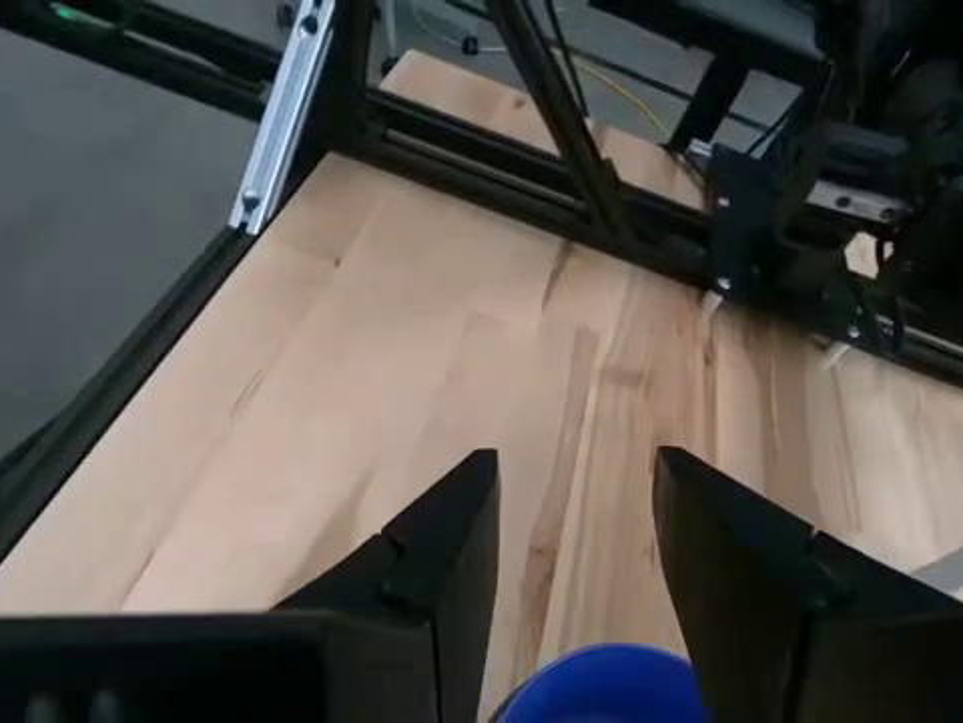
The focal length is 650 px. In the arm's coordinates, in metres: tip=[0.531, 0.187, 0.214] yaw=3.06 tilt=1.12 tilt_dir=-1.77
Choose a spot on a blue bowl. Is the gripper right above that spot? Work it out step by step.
Blue bowl: pixel (614, 683)
Spot straight below the gripper: below the picture
Offset right in the picture ≈ 0.065 m
Offset up in the picture ≈ 0.018 m
Picture right, in the arm's axes = (cos(yaw), sin(yaw)) = (cos(3.06), sin(3.06)) = (-0.997, 0.082)
Picture up, in the arm's axes = (-sin(yaw), cos(yaw)) = (-0.082, -0.997)
Move = offset right × picture right + offset up × picture up = 0.065 × (-0.997, 0.082) + 0.018 × (-0.082, -0.997) = (-0.066, -0.013) m
Target = tip + move = (0.531, 0.187) + (-0.066, -0.013) = (0.465, 0.174) m
Distance to move = √((-0.066)² + (-0.013)²) = 0.067 m
Lined up (within 0.02 m)? 0.067 ≥ 0.02, so no
